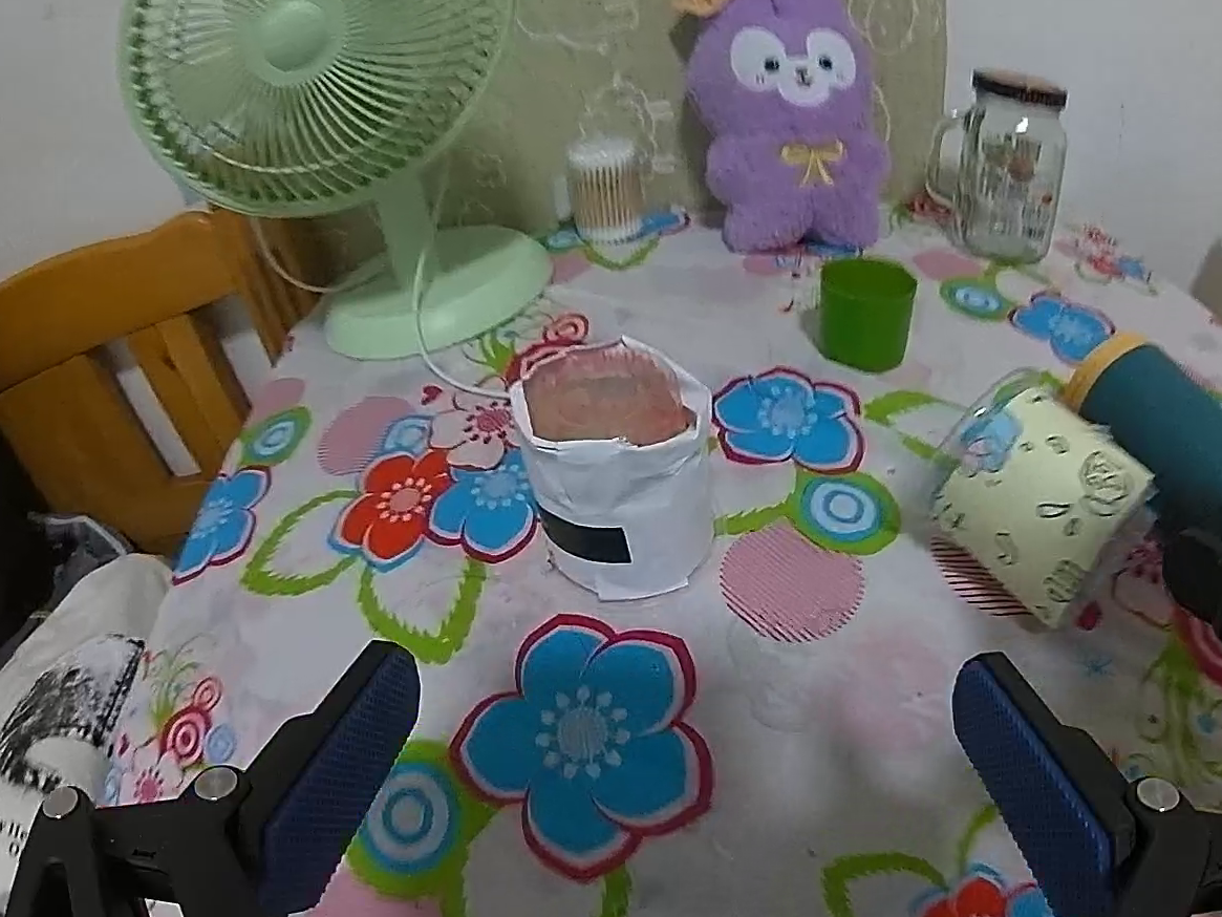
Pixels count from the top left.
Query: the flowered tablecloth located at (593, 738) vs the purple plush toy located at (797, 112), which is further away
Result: purple plush toy
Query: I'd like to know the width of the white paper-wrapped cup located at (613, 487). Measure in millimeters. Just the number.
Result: 59
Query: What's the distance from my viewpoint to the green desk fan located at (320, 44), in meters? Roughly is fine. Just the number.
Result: 0.22
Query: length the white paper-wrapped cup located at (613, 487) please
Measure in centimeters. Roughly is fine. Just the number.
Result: 9
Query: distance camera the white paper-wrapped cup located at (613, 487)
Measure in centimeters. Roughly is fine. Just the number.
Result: 20
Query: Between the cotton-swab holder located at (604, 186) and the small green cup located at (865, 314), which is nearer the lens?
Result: small green cup
